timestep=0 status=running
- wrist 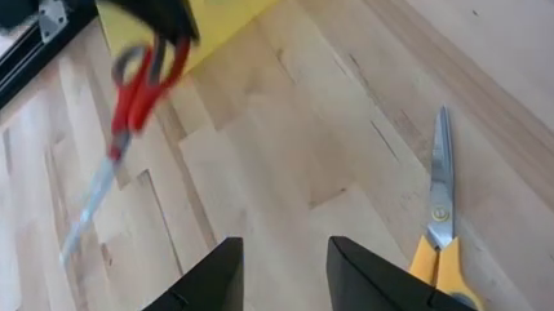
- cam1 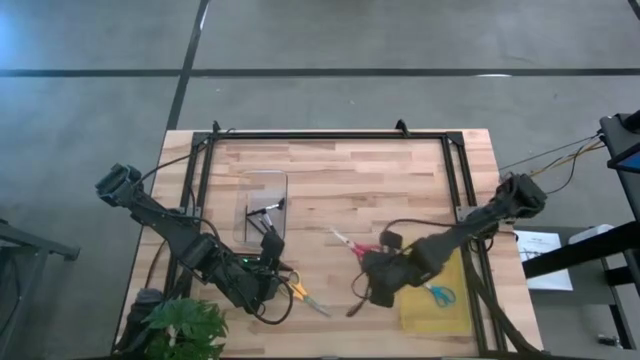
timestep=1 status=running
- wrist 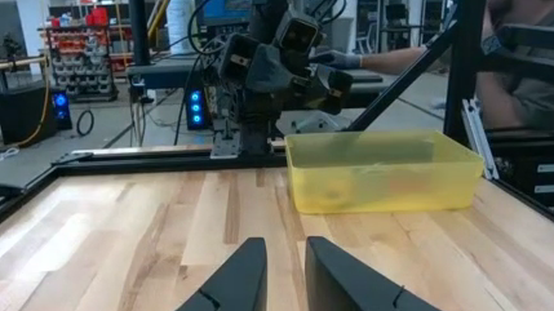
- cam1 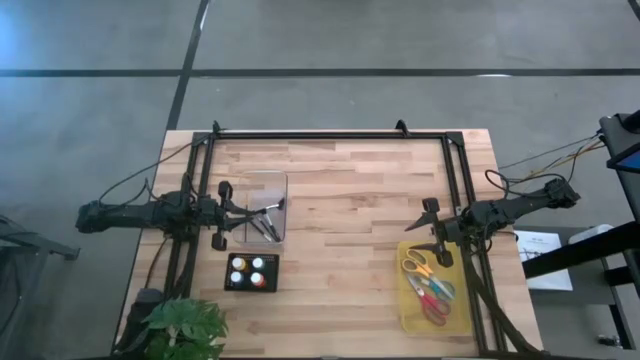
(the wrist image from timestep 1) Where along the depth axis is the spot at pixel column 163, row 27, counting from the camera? 140.9 centimeters.
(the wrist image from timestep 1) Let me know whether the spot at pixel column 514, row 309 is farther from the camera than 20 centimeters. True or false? True.
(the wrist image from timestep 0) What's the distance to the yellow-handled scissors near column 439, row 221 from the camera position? 28.8 centimeters.
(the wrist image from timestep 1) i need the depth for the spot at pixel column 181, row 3 145.9 centimeters.
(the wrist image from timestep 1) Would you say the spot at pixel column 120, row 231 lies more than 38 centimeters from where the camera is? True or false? True.
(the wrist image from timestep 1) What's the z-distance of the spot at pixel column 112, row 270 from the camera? 43.9 centimeters.
